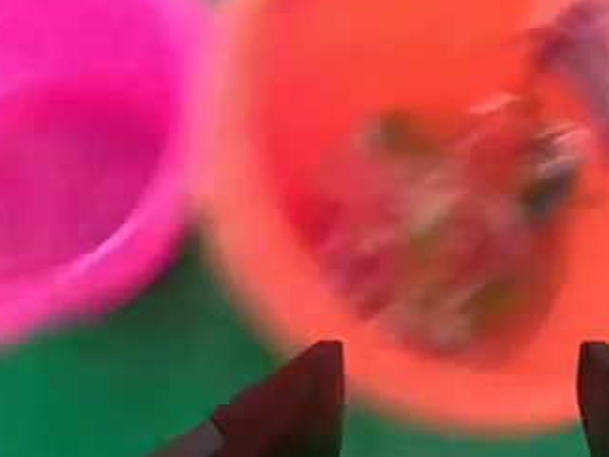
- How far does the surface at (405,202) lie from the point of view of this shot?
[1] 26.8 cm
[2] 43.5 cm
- 1
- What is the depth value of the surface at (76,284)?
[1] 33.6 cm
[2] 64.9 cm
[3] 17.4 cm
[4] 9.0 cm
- 3
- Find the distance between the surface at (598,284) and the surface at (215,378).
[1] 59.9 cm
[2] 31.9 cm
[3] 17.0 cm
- 3
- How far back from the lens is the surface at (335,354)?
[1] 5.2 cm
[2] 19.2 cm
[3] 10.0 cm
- 3
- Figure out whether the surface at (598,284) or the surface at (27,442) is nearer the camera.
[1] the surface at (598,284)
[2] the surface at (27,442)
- 1
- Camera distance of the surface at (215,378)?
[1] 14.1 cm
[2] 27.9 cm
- 2
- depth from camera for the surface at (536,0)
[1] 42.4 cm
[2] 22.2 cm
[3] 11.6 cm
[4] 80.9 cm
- 2
